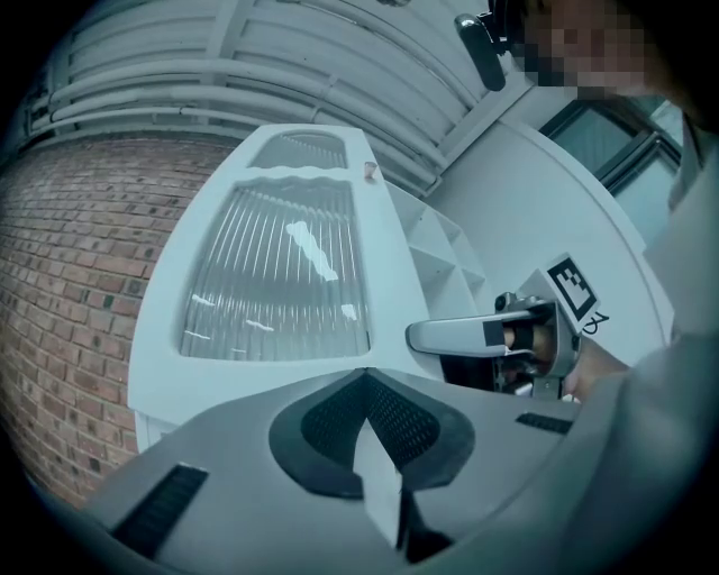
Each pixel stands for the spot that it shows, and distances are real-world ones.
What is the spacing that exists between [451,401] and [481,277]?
78.3 cm

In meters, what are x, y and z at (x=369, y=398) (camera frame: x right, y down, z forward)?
(0.005, 0.072, 0.097)

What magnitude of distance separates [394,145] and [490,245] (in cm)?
95.9

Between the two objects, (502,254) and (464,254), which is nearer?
(464,254)

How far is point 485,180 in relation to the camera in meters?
0.96

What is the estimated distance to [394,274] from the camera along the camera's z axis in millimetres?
177

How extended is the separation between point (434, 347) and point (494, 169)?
149.4 cm

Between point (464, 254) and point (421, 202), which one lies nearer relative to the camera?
point (421, 202)

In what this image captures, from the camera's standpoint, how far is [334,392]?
0.07 meters

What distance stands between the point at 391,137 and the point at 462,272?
1071 mm

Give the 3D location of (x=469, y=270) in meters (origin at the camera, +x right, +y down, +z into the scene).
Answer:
(0.414, -0.062, 0.590)

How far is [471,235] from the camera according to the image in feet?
3.50

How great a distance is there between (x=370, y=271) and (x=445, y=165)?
136.7cm

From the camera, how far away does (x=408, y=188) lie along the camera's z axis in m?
1.27

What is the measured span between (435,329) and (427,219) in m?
0.68

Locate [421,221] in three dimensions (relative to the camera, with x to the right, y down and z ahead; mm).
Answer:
(265, -284, 698)

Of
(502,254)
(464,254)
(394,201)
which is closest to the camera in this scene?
(394,201)

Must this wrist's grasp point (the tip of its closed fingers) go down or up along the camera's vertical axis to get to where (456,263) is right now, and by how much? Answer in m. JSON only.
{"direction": "up", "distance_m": 0.134}

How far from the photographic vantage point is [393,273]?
0.18 m

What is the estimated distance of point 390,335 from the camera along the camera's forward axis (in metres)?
0.15

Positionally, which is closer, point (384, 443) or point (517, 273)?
point (384, 443)

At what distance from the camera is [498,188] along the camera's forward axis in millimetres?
887

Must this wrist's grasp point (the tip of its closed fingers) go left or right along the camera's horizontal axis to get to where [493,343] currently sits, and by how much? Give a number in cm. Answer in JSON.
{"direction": "right", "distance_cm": 9.0}

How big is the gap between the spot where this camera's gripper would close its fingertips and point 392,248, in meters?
0.13

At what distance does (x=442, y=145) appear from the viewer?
1.16 metres

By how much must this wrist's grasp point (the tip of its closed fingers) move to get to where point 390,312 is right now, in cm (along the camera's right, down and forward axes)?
(1.9, -2.8, 4.6)

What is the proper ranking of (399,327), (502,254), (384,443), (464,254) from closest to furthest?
(384,443), (399,327), (464,254), (502,254)
